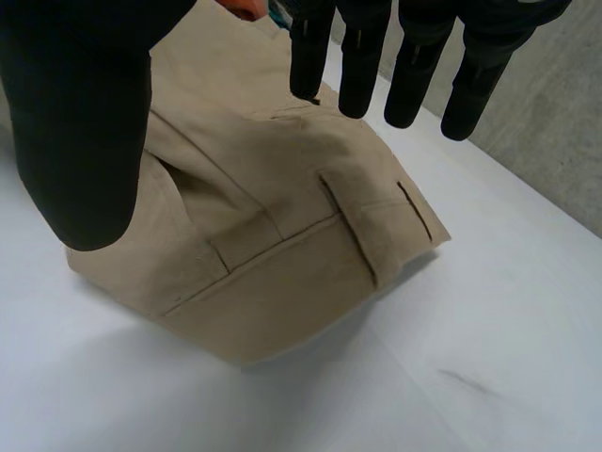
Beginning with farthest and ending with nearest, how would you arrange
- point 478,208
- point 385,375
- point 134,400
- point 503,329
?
point 478,208, point 503,329, point 385,375, point 134,400

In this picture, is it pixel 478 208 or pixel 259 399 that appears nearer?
pixel 259 399

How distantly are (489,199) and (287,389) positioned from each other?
0.408m

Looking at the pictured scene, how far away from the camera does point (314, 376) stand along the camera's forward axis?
186 millimetres

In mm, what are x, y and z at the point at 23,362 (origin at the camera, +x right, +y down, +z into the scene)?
(-111, 56, 149)

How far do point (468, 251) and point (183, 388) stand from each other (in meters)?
0.276

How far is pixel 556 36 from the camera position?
0.569 metres

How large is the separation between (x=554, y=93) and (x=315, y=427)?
0.650m

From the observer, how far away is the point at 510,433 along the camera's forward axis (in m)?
0.205

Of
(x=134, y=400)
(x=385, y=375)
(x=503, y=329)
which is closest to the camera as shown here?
(x=134, y=400)

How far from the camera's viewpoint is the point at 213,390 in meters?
0.165

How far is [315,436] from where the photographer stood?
16.5 centimetres

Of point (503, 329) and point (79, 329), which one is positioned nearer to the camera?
point (79, 329)

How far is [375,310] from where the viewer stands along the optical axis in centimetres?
23.5

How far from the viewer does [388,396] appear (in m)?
0.193

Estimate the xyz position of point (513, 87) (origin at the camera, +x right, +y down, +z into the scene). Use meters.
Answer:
(0.366, -0.231, 0.625)

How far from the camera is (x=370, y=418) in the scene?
18.0 cm

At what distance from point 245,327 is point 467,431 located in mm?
131

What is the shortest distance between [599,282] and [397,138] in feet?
0.963

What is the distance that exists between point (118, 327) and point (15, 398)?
0.143 feet

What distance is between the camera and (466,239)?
356 mm

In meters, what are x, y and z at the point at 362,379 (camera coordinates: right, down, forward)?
(0.034, 0.082, 0.195)

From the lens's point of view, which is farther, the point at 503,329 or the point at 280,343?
the point at 503,329
